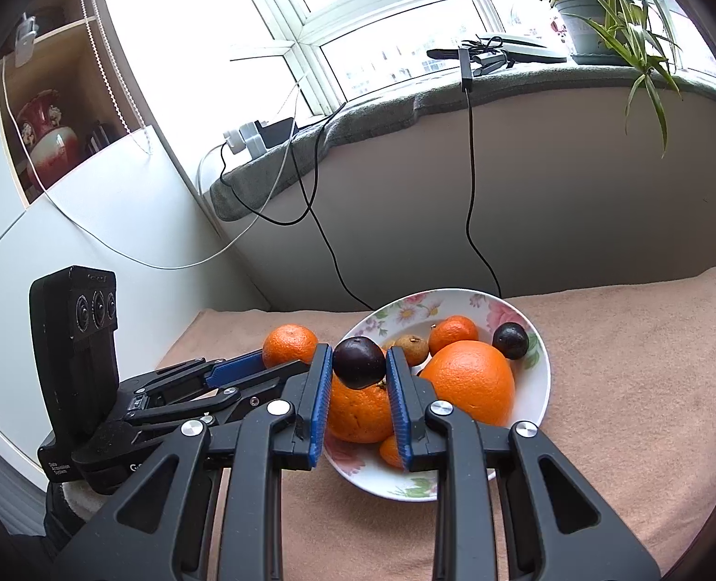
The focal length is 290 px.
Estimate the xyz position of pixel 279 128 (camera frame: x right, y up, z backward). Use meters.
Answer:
(-0.135, 0.279, -0.418)

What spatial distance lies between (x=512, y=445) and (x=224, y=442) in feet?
0.267

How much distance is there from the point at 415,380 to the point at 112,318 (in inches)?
7.48

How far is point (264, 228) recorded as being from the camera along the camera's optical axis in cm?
49.3

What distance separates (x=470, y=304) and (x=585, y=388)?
0.123 m

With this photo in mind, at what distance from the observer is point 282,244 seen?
50.5 centimetres

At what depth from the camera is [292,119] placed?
1.376ft

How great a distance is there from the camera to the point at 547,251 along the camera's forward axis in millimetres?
333

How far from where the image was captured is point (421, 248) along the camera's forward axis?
0.404 metres

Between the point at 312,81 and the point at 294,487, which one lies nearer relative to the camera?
the point at 294,487

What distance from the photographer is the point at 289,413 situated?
0.252ft

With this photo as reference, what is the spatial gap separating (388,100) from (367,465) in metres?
0.368

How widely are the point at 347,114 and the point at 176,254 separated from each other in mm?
406

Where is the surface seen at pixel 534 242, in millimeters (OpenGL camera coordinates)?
(243, 64, -332)

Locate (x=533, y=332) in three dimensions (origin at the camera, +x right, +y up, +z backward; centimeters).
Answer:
(12.7, -3.1, -17.6)

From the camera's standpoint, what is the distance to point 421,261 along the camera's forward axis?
42.0 cm

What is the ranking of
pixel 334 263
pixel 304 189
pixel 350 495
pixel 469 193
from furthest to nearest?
pixel 334 263 → pixel 304 189 → pixel 469 193 → pixel 350 495

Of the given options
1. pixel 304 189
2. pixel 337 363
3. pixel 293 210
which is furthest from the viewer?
pixel 293 210

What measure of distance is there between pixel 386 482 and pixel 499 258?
1.087 ft

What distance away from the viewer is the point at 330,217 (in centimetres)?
42.0

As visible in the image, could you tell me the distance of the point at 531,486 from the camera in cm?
4.5

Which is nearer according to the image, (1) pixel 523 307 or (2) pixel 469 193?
(1) pixel 523 307

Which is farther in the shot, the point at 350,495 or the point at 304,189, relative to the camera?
the point at 304,189
